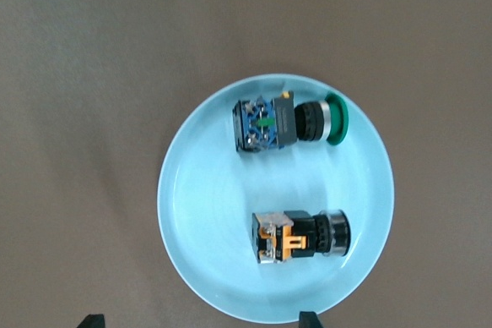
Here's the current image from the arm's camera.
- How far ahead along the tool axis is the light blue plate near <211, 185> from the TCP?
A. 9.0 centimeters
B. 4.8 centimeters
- A. 9.0 centimeters
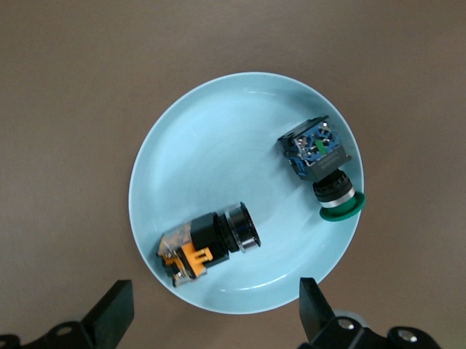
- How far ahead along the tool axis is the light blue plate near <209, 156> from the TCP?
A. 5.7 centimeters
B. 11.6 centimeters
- A. 5.7 centimeters
